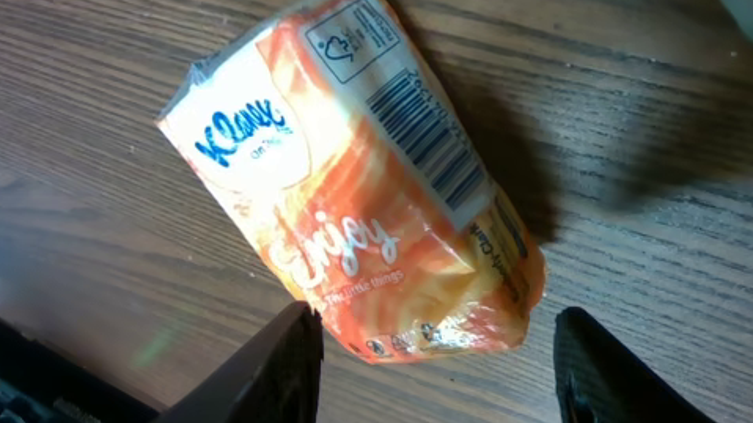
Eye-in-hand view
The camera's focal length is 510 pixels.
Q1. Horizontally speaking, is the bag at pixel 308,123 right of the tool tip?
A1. no

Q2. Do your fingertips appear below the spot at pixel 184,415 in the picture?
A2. No.

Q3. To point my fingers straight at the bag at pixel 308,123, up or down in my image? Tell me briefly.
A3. Up, in the image.

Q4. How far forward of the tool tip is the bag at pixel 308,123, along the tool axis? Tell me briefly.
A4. 1.2 cm.

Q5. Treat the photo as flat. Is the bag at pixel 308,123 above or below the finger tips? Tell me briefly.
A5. In the photo, the bag at pixel 308,123 is above the finger tips.

